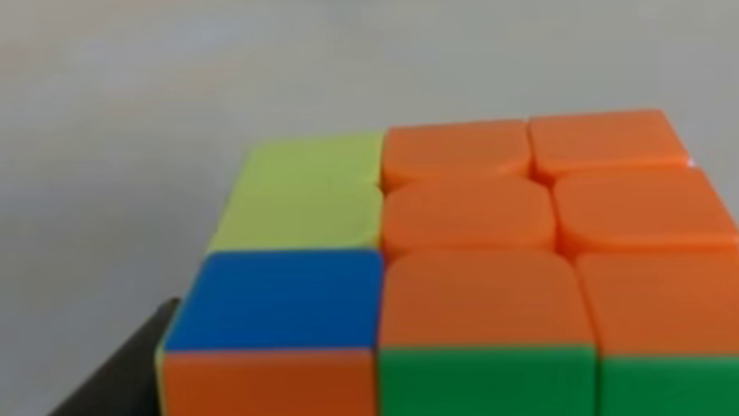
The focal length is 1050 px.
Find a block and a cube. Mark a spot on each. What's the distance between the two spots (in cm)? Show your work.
Block: pixel (486, 346), depth ~ 8.5 cm
Cube: pixel (708, 368), depth ~ 8.5 cm
Gap in the image plane ~ 1.8 cm
Depth gap = 8.5 - 8.5 = 0.0 cm
Straight-line distance = sqrt(gap in the image plane**2 + depth gap**2) = sqrt(1.8**2 + 0.0**2) = 1.8 cm
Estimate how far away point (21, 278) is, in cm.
29.8
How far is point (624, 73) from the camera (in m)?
0.283
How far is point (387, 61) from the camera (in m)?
0.287
